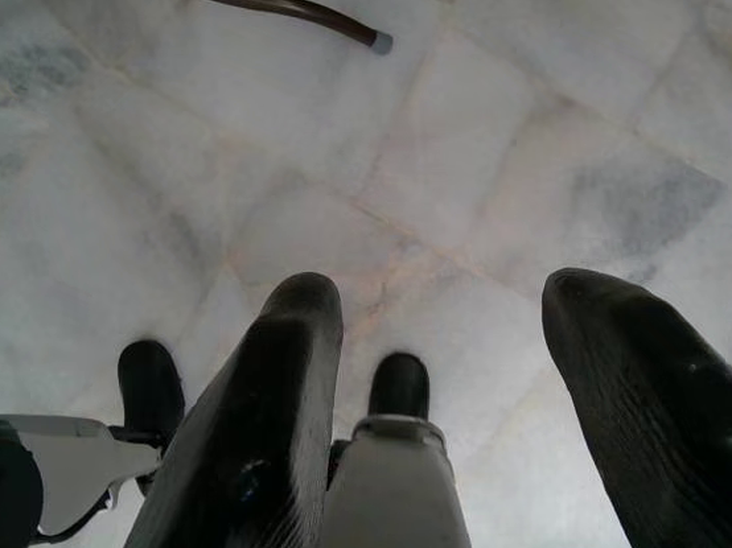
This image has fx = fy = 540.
Query: Which one's further back, the spot at x=13, y=532 or the spot at x=648, y=209? Tell me briefly.
Result: It's the spot at x=648, y=209.
Query: Let me know the depth of the spot at x=36, y=402. Roughly is fine. Tell me briefly.
Result: Approximately 70 cm.
Query: What is the Euclidean distance between the spot at x=36, y=402 and the spot at x=75, y=437? Roughly is fine. Tell me briefly.
Result: Looks like 34 cm.
Query: How do the spot at x=490, y=297 and the spot at x=75, y=437 compare, which is closer to the camera? Tell me briefly.
Result: Should be the spot at x=75, y=437.
